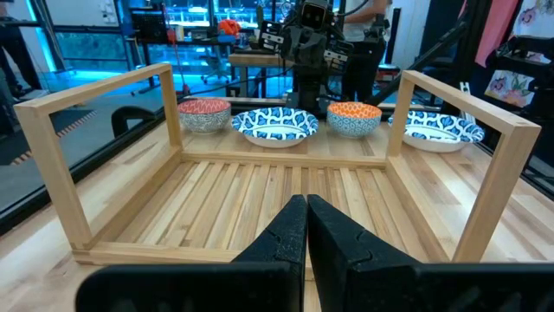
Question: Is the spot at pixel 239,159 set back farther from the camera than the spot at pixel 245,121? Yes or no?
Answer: No.

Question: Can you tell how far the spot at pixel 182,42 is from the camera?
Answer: It's 422.4 cm away.

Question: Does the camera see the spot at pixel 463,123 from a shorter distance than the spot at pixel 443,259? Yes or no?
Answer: No.

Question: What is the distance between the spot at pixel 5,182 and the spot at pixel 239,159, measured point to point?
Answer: The distance is about 253.4 cm.

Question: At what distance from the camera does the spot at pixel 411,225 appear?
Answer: It's 35.3 cm away.

